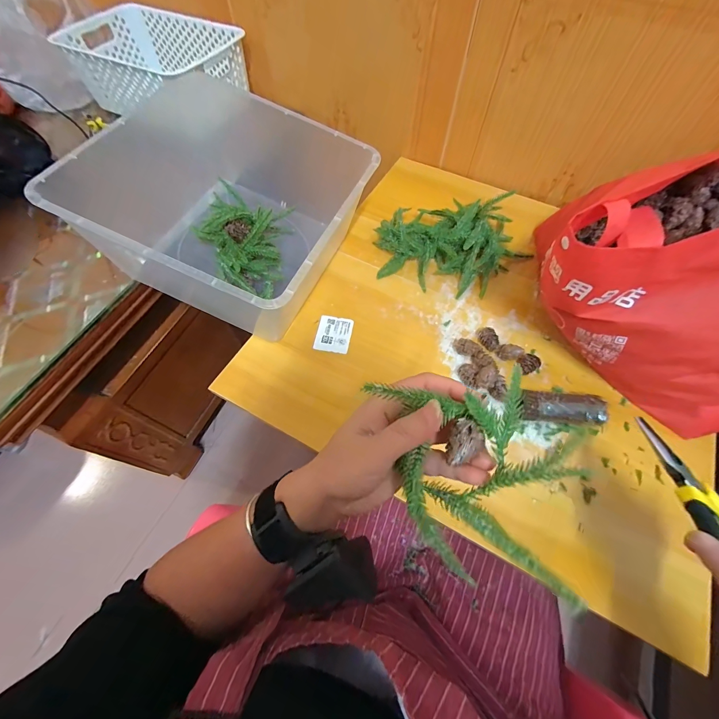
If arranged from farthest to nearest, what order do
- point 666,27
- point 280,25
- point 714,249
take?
point 280,25, point 666,27, point 714,249

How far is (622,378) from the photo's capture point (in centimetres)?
40.5

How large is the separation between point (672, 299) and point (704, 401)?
0.497ft

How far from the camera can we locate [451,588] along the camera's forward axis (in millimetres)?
385

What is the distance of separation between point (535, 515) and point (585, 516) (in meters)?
0.05

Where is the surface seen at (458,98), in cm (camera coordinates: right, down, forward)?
(17.2, -45.2, 56.2)

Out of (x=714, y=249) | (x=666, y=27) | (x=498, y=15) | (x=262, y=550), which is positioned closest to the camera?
(x=262, y=550)

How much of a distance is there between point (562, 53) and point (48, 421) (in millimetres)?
908

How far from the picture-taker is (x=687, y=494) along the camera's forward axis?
0.882 ft

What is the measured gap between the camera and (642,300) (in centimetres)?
33.3

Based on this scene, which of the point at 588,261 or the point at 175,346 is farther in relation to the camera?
the point at 175,346

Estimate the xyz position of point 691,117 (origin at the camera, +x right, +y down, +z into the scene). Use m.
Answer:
(0.463, -0.339, 0.453)

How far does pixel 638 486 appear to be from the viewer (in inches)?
14.89

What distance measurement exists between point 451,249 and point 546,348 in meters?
0.20

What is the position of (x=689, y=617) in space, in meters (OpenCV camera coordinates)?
(0.325, 0.254, 0.320)

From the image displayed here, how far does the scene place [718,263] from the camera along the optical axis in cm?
29.9

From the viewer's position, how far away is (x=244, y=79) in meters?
0.69

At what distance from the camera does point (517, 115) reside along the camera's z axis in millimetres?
545

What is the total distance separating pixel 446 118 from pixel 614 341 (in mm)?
497

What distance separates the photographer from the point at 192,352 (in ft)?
2.27

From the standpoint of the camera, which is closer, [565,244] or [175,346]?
[565,244]

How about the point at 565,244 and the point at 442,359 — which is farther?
the point at 442,359

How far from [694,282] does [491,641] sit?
1.387 feet
